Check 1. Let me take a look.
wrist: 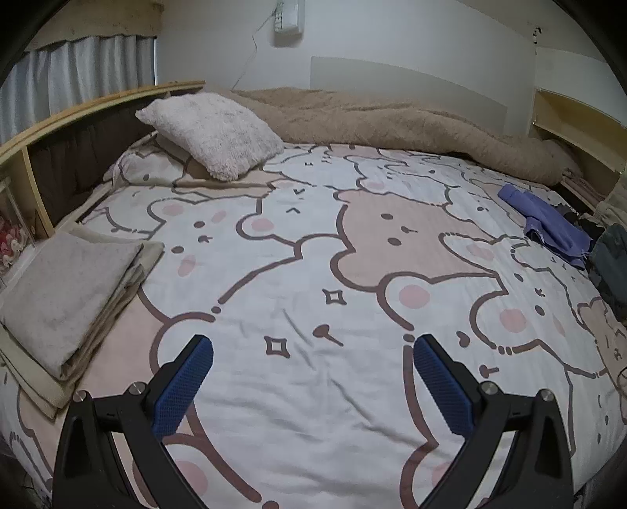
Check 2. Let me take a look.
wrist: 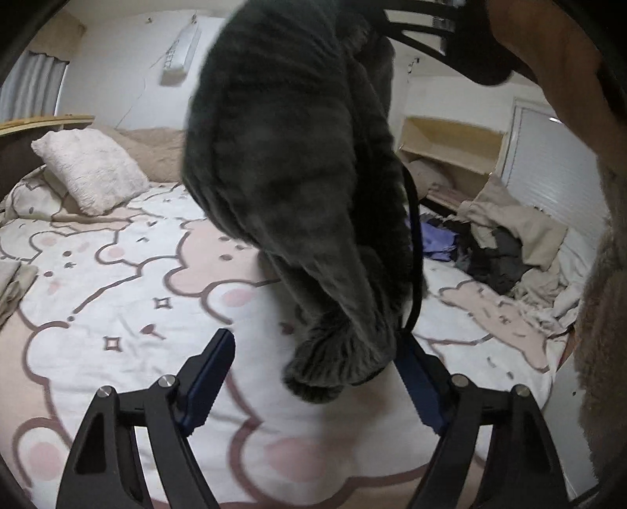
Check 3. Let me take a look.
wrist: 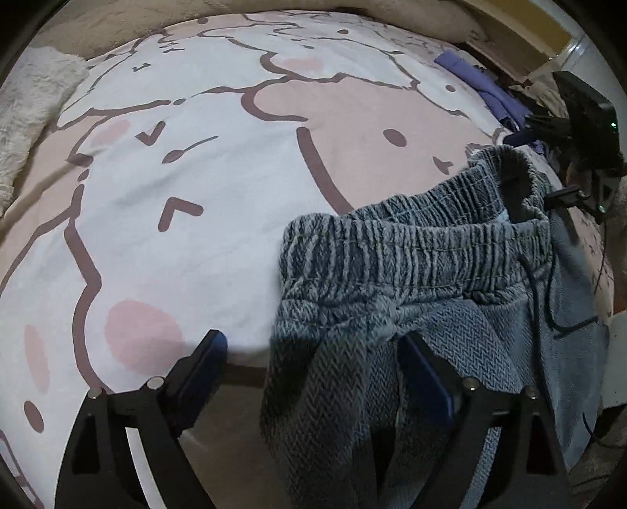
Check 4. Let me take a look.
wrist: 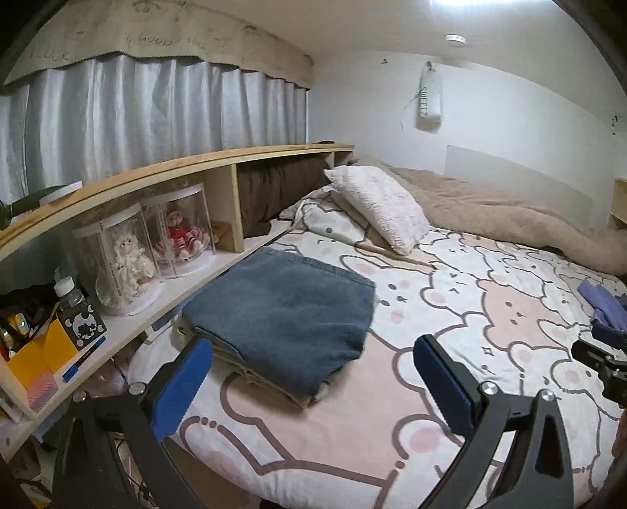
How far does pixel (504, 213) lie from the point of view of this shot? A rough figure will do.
~84 centimetres

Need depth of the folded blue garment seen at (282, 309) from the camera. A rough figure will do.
~38 centimetres

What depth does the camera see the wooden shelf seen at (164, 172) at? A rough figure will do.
~37 centimetres

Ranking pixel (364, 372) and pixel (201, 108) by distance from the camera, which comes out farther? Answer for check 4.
pixel (201, 108)

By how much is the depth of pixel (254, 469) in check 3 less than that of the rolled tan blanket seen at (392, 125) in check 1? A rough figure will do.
70 centimetres

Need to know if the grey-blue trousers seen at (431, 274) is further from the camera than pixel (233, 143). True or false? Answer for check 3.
false

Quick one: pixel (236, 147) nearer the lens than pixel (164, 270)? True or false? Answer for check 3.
false

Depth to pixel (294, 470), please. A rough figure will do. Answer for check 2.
~14 centimetres

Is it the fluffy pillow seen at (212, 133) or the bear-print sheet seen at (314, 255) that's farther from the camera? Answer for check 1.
the fluffy pillow

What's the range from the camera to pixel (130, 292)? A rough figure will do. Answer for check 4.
~40 centimetres

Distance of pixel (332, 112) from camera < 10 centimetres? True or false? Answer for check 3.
false

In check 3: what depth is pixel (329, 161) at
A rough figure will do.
~15 centimetres

